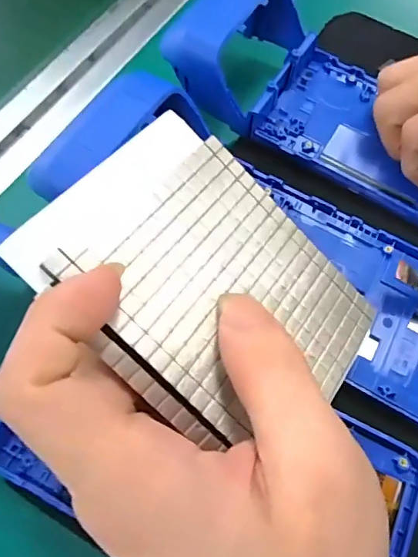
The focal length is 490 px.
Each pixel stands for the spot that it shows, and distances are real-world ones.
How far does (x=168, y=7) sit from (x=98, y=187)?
24.5 centimetres

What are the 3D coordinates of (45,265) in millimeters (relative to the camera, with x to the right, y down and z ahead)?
(-48, -4, 149)

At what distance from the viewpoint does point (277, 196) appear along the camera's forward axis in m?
0.257

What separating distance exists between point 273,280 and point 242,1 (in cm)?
17.0

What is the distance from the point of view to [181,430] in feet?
0.515

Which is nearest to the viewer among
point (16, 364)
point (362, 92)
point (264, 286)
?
point (16, 364)

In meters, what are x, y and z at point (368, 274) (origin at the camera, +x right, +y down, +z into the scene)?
(0.080, -0.002, 0.242)

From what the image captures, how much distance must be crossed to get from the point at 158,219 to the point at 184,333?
1.53 inches

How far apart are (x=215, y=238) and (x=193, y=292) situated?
0.072 feet

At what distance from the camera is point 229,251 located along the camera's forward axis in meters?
0.177

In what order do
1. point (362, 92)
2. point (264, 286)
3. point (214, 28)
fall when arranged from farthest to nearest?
point (362, 92), point (214, 28), point (264, 286)

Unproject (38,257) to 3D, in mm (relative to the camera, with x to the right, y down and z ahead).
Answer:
(-50, -6, 149)

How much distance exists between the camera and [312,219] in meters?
0.253

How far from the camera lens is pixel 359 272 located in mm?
243

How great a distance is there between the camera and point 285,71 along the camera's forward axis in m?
0.276

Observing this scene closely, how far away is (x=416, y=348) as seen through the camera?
22.8 cm

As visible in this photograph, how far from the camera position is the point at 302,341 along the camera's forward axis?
181 millimetres

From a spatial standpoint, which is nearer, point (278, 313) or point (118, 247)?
point (118, 247)

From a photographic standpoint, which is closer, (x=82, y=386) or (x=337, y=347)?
(x=82, y=386)

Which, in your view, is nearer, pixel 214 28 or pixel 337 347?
pixel 337 347

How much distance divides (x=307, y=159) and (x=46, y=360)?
0.186m

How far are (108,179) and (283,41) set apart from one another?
19.6 cm

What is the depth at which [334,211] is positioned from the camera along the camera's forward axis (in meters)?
0.253
